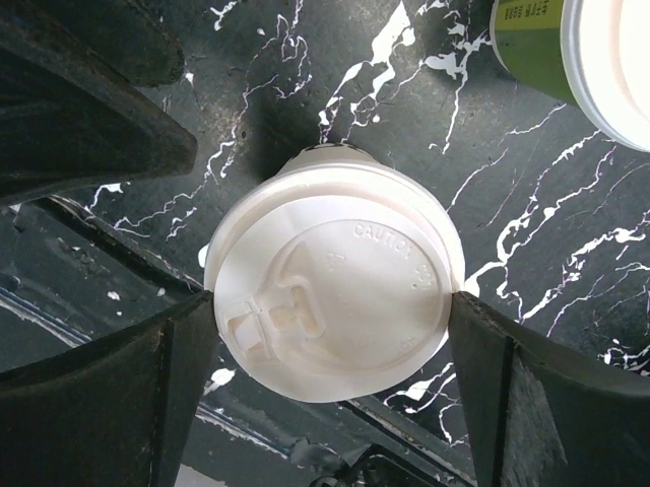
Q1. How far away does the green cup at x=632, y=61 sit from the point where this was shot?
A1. ~11.9 centimeters.

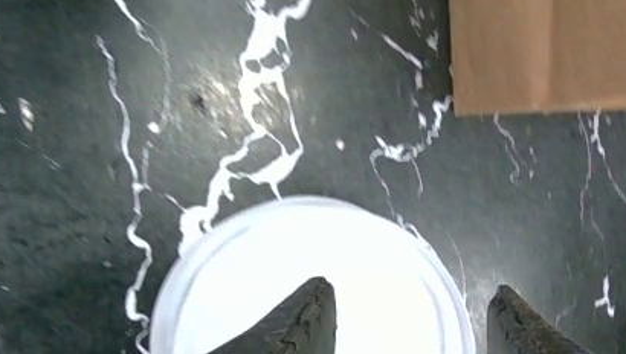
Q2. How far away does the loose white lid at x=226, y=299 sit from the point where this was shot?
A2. ~20.4 centimeters.

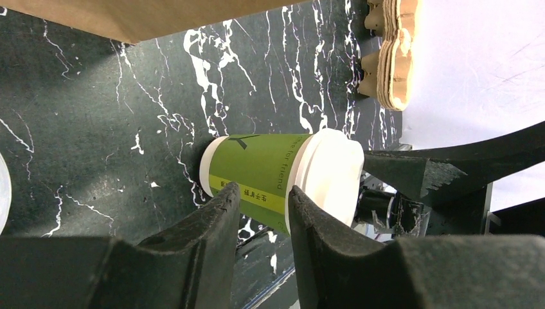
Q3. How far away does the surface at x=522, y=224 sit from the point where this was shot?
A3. ~17.0 centimeters.

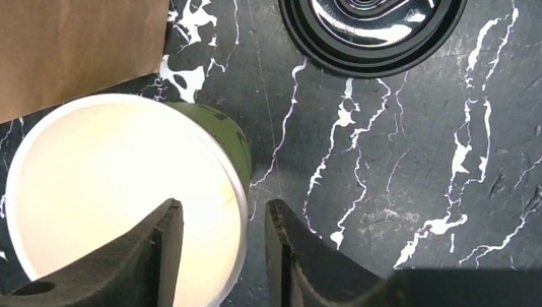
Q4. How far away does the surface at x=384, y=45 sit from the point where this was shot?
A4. ~20.7 centimeters.

